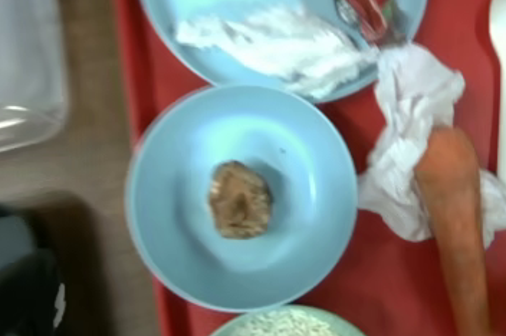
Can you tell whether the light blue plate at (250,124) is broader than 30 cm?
No.
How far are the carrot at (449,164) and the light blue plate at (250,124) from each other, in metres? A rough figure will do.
0.12 m.
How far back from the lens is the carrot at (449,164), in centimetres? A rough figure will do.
27 cm.
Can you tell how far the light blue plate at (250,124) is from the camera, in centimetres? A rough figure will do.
29 cm.
